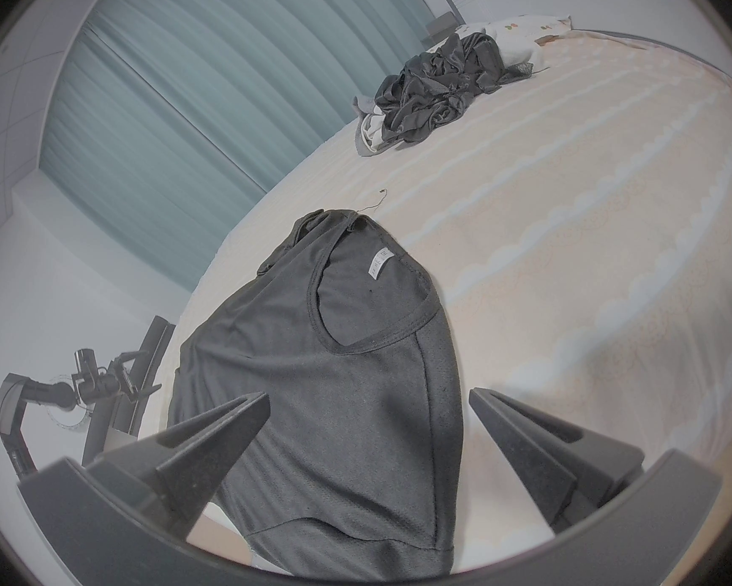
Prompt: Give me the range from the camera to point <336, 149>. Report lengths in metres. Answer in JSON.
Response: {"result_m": 0.712}

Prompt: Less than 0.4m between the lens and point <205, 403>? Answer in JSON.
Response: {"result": true}

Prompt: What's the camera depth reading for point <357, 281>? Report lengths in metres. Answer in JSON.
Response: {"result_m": 0.217}

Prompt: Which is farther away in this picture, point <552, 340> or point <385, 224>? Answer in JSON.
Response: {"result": "point <385, 224>"}

